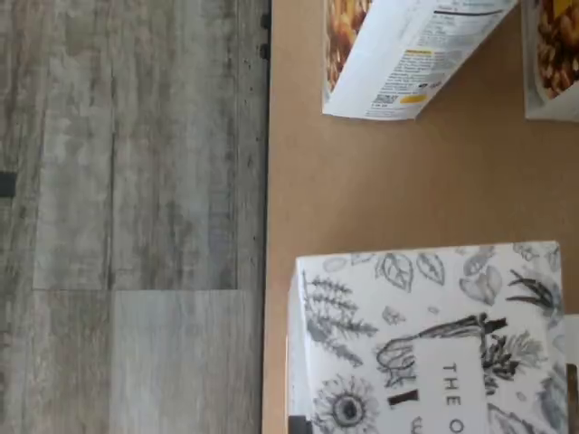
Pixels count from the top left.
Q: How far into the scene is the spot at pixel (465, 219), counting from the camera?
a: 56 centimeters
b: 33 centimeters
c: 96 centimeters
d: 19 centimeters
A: b: 33 centimeters
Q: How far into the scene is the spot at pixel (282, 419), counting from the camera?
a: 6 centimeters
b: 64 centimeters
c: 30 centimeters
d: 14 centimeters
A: c: 30 centimeters
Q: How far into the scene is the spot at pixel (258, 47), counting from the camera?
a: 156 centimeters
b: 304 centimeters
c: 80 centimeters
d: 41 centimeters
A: d: 41 centimeters
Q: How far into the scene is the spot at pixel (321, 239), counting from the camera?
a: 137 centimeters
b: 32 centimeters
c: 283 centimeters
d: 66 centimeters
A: b: 32 centimeters
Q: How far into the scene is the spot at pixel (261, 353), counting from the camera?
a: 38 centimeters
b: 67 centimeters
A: a: 38 centimeters
